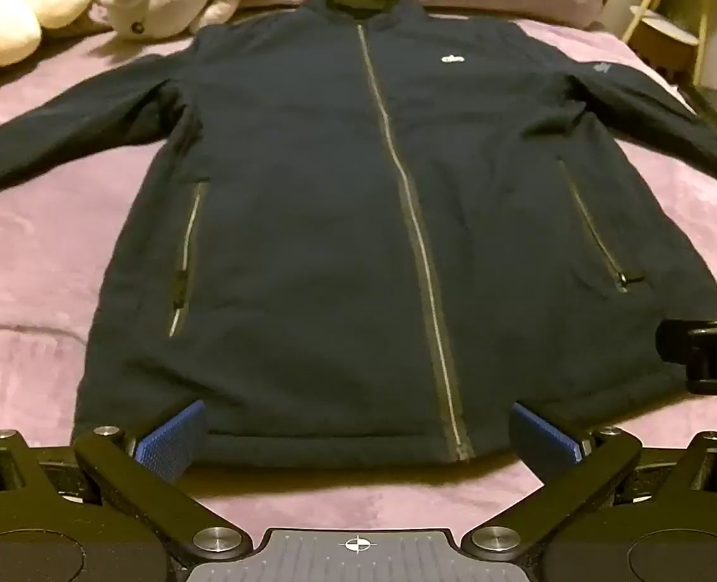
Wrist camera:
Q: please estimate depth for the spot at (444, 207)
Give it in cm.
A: 39.2 centimetres
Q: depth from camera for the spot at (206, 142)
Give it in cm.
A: 43.5 centimetres
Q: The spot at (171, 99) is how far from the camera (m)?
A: 0.454 metres
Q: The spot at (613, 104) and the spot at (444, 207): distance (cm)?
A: 32.6 centimetres
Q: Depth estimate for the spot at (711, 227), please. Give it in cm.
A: 42.4 centimetres
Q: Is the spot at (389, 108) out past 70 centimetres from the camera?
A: No
